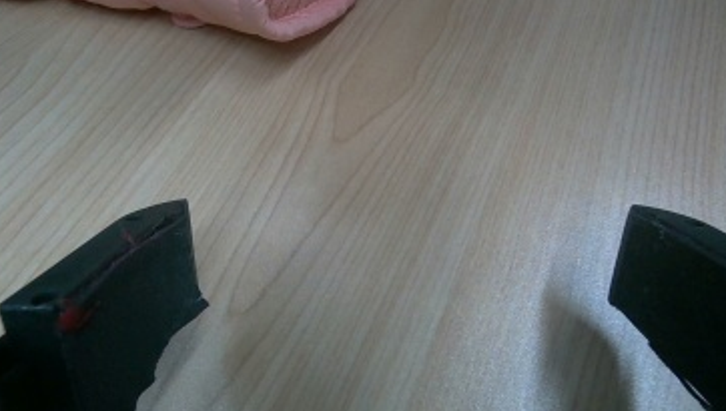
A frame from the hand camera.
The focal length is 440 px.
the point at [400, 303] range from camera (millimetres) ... 105
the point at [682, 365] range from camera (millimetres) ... 72
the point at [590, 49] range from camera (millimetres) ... 145
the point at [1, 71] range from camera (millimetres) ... 162
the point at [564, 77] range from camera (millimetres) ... 140
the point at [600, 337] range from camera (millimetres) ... 98
